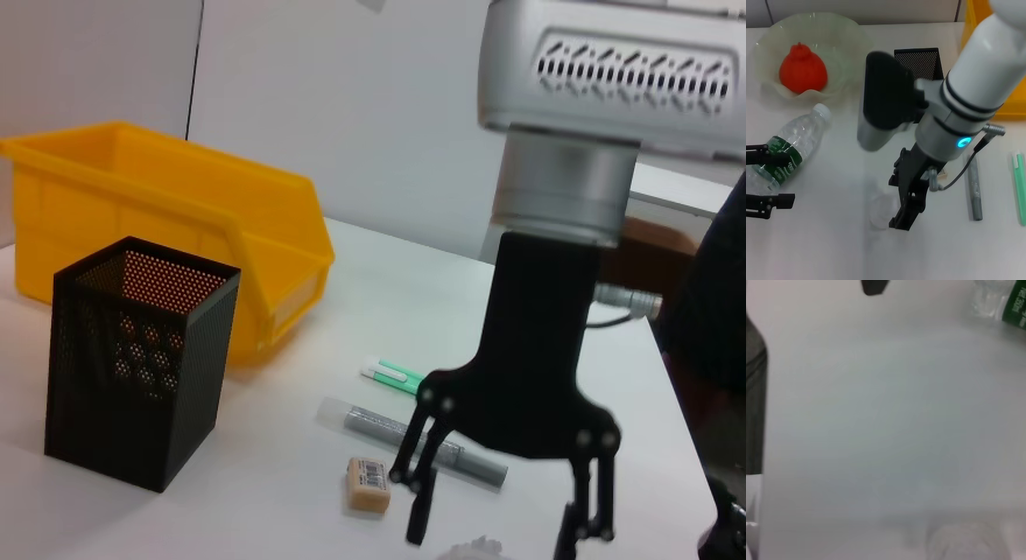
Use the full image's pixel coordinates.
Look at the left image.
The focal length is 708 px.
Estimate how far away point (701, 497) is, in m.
0.496
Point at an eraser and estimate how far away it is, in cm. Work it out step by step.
Location: (368, 483)
Endpoints: (367, 459), (367, 512)
Size in the image = 512 - 459 = 53 px
Real size: about 3.1 cm
Distance from the camera = focal length * real size / size in the image = 708 * 3.1 / 53 = 41.4 cm
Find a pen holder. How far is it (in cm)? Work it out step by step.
Location: (136, 356)
Endpoints: (113, 477), (153, 244)
Size in the image = sqrt((153 - 113)^2 + (477 - 244)^2) = 236 px
Real size: about 13.0 cm
Distance from the camera = focal length * real size / size in the image = 708 * 13.0 / 236 = 39.0 cm
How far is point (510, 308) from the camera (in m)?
0.277
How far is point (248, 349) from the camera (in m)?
0.490
